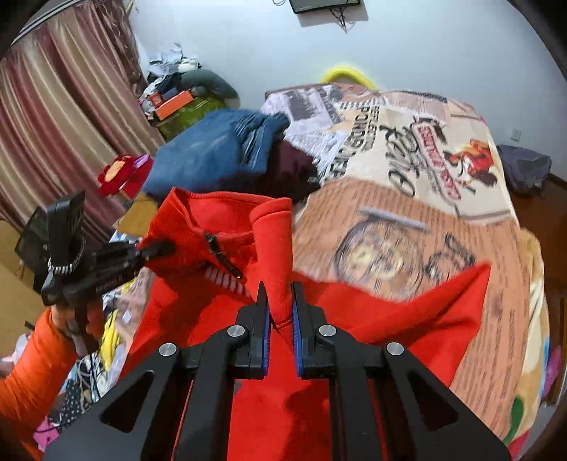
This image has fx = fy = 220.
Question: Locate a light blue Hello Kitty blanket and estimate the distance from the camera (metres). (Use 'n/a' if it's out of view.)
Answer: n/a

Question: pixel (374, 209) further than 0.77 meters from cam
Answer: no

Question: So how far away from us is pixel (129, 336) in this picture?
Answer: It's roughly 0.370 meters from the lens.

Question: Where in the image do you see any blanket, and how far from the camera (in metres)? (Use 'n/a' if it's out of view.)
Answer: (407, 220), 0.298 meters

